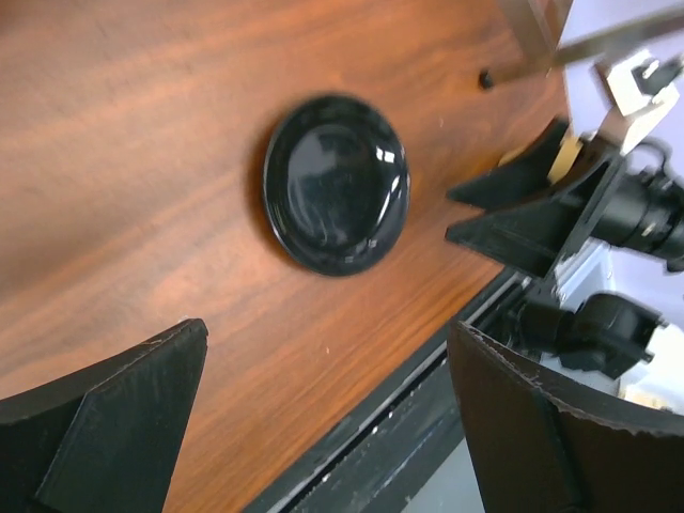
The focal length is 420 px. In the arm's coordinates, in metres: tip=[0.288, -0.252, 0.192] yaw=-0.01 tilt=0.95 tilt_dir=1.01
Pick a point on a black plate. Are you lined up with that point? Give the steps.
Black plate: pixel (336, 170)
Spot straight below the gripper: (184, 279)
Gap right in the image ≈ 0.124 m
Gap up in the image ≈ 0.084 m
Image right, in the arm's axes = (cos(yaw), sin(yaw)) = (cos(-0.01), sin(-0.01)) = (1.000, -0.010)
Image up, in the arm's axes = (-sin(yaw), cos(yaw)) = (0.010, 1.000)
Move = gap right × image right + gap up × image up = 0.124 × (1.000, -0.010) + 0.084 × (0.010, 1.000) = (0.125, 0.083) m
New position = tip + move = (0.288, -0.252) + (0.125, 0.083) = (0.413, -0.169) m
Length of the move = √(0.125² + 0.083²) = 0.150 m
Lined up (within 0.02 m)? 0.150 ≥ 0.02, so no
